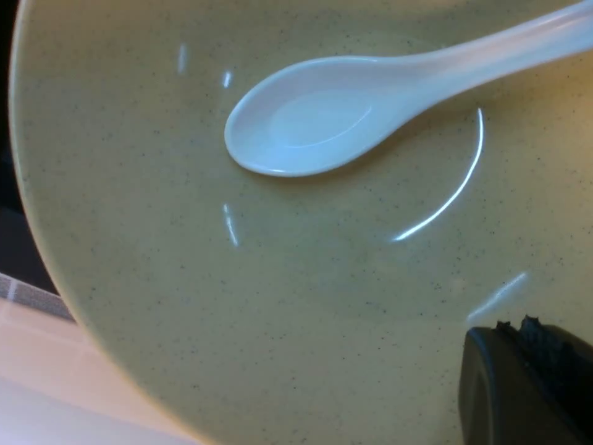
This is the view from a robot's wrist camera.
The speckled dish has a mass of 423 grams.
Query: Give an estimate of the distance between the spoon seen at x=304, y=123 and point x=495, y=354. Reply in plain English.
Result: Close to 0.143 m.
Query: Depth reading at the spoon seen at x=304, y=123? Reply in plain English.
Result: The spoon seen at x=304, y=123 sits about 0.224 m away.
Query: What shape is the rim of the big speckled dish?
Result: The rim looks round, though only part of it is in view.
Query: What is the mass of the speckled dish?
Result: The speckled dish has a mass of 423 grams.
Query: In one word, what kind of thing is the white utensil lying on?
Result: Dish
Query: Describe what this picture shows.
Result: A glossy white spoon rests in a large beige speckled dish, with a dark gripper part visible in the lower right corner.
